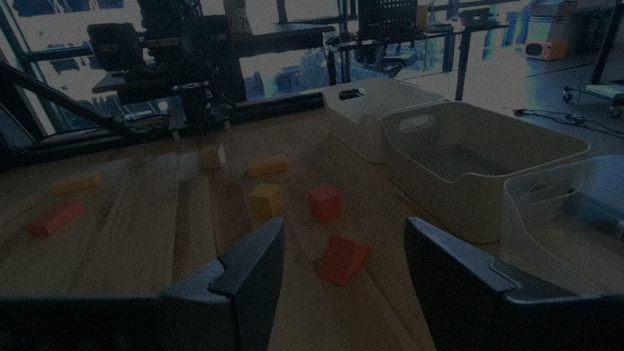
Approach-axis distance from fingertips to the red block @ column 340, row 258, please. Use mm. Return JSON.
{"result_mm": 148}
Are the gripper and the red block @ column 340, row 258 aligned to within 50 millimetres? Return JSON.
{"result": false}
